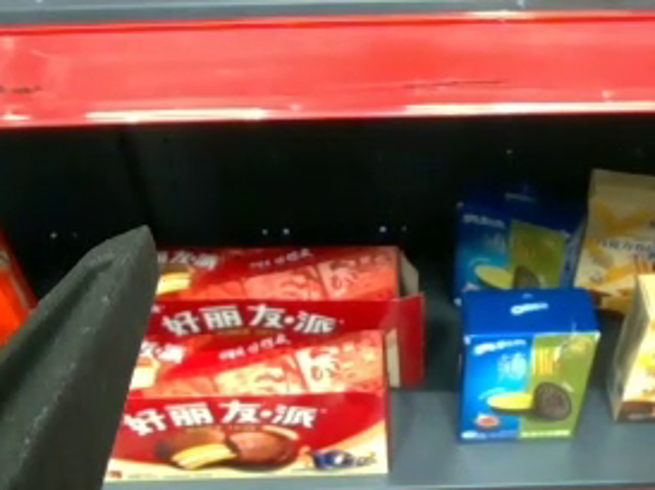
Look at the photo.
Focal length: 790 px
Input: the blue box @ (531, 326) how wide
Roughly is fine.
Output: The real-world width of the blue box @ (531, 326) is close to 10 cm.
Input: What's the range from the camera to the blue box @ (531, 326)? Roughly is fine.
Output: The picture puts the blue box @ (531, 326) at a depth of 57 cm.
